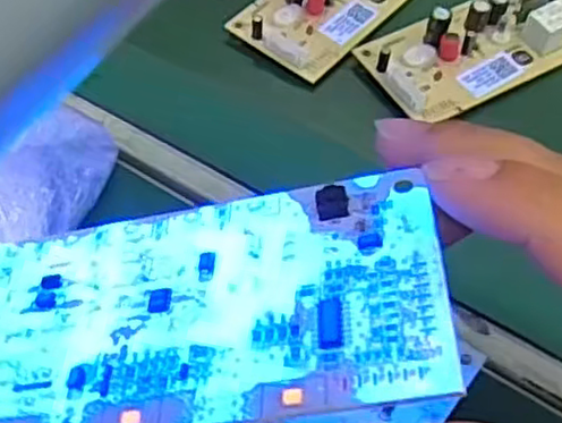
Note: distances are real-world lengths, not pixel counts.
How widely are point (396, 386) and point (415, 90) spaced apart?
23.3cm

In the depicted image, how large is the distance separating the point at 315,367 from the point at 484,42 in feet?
0.889

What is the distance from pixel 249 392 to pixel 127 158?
209 millimetres

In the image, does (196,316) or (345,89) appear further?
(345,89)

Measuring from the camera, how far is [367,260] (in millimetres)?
150

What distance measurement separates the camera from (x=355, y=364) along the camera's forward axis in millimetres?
134

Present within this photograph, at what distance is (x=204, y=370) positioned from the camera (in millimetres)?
142

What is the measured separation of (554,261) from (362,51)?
0.249 meters

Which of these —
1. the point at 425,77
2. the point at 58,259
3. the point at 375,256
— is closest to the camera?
the point at 375,256

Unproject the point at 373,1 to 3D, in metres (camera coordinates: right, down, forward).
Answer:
(0.046, -0.105, 0.387)

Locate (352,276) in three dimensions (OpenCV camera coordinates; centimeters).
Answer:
(1.4, 1.2, 14.8)

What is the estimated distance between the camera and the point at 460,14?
36.8 centimetres

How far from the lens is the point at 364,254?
0.151m

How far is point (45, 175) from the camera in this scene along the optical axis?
29.8 centimetres

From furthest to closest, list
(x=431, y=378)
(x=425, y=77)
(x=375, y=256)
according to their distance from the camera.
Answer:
1. (x=425, y=77)
2. (x=375, y=256)
3. (x=431, y=378)

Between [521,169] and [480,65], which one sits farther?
[480,65]

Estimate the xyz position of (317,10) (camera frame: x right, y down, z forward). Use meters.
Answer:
(0.018, -0.098, 0.379)

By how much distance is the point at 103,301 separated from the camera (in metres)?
0.162

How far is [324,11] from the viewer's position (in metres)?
0.381

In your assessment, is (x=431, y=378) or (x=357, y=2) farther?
(x=357, y=2)

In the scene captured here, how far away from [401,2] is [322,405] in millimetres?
297

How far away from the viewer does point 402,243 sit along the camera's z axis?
0.495 feet

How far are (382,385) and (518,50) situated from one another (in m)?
0.275
